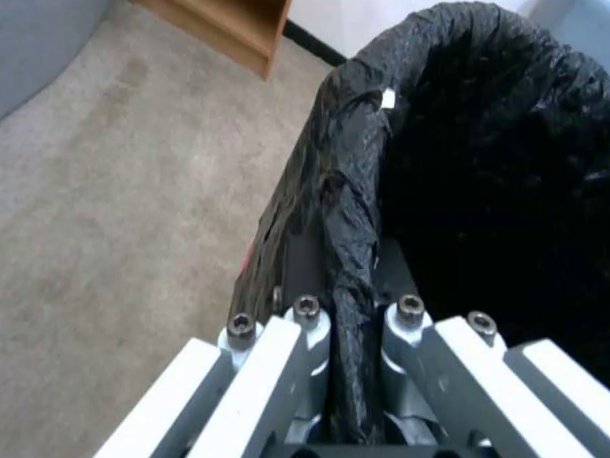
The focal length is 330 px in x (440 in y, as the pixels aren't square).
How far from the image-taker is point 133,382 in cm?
42.7

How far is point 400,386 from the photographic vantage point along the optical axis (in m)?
0.079

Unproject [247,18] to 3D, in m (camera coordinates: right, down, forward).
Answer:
(-0.174, -0.475, 0.988)

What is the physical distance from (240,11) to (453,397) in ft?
3.562

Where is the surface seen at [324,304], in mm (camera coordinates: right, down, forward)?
(5, 15, 87)

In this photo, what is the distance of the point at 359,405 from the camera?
0.252 ft

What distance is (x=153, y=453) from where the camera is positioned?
0.053 meters

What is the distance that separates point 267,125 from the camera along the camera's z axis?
87.6cm

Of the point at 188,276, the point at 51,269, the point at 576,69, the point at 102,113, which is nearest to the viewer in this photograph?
the point at 576,69

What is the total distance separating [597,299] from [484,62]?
140 mm

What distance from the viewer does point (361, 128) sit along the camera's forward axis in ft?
0.336

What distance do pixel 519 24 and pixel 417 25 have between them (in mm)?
59

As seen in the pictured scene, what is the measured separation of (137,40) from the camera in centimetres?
80.5

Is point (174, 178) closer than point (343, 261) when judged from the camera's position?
No

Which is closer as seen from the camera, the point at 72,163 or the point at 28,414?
the point at 28,414

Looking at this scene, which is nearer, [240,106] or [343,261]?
[343,261]

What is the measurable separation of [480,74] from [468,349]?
0.128 metres

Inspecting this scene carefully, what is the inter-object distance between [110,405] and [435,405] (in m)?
0.448

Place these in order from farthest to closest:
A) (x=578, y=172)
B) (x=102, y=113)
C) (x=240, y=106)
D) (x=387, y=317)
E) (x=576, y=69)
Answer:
1. (x=240, y=106)
2. (x=102, y=113)
3. (x=578, y=172)
4. (x=576, y=69)
5. (x=387, y=317)

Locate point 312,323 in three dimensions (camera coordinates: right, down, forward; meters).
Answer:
(0.002, 0.017, 0.080)

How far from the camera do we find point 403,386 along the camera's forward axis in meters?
0.078

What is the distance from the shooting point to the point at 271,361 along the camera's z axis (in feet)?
0.216

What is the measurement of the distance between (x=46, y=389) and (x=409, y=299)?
46.3 cm
